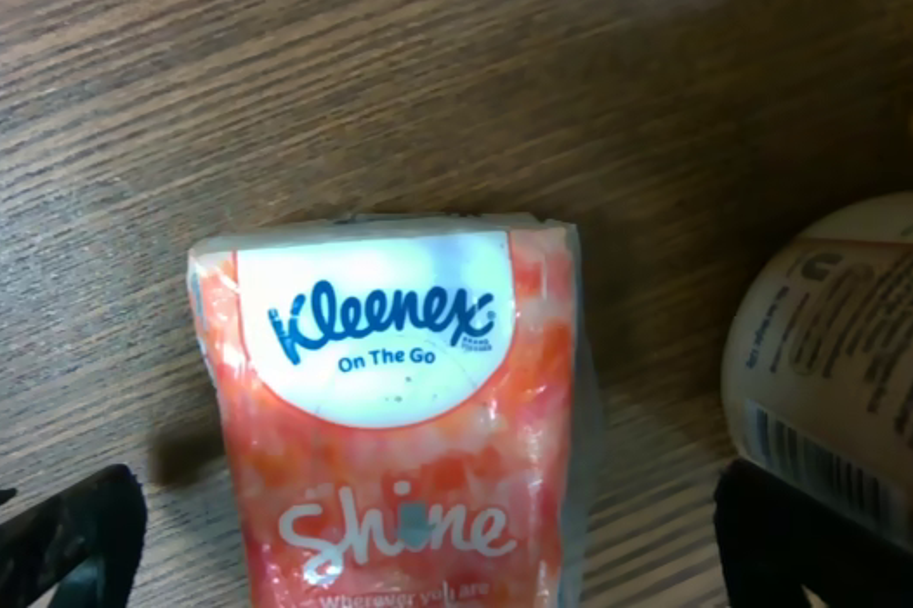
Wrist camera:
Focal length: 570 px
To line the gripper up with the jar seen at [849, 383], it needs to move 6 centimetres right.
Depth aside, aligning with the Kleenex tissue pack seen at [396, 416] needs a move of 0 centimetres left and 2 centimetres up.
Looking through the wrist camera, the vertical separation between the gripper's forward line and the jar seen at [849, 383] is 3 centimetres up.
